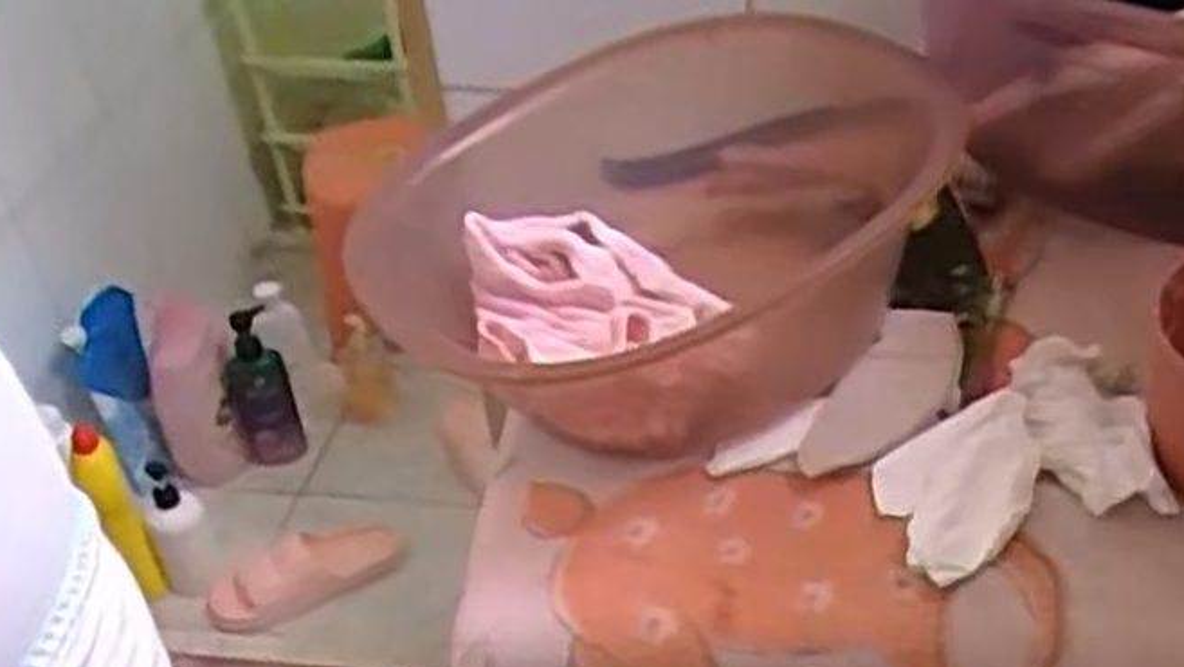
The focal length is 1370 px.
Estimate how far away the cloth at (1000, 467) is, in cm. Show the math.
Edge pixels: (873, 501), (1145, 413)
True span ≈ 12.6 cm
Apparent span = sqrt((1145 - 873)^2 + (501 - 413)^2) = 286 px
Depth = focal length * true span / apparent span = 1370 * 12.6 / 286 = 60.4 cm
